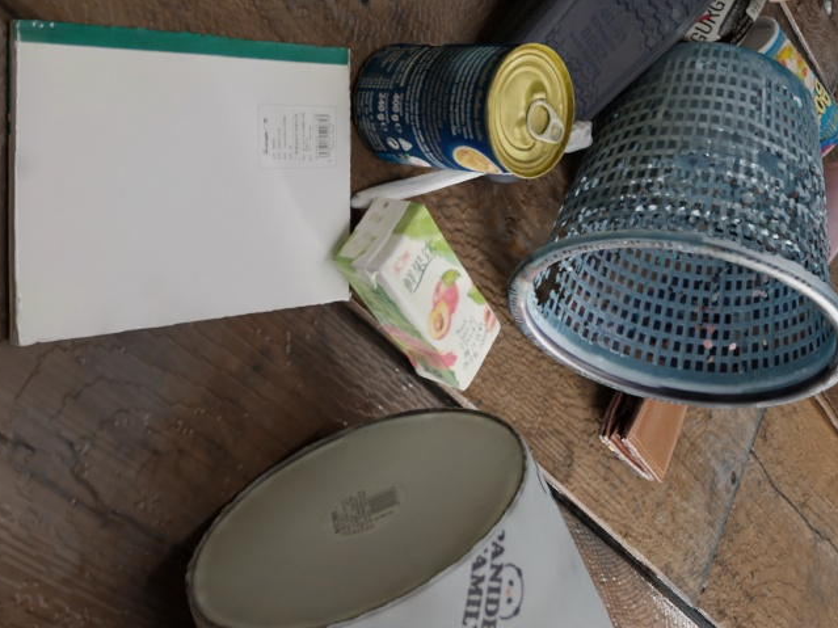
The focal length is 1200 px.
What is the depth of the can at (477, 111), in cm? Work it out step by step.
Edge pixels: (352, 110), (575, 110)
True size ≈ 13.0 cm
Size in pixels = 575 - 352 = 223 px
Distance = focal length · true size / size in pixels = 1200 · 13.0 / 223 = 70.0 cm
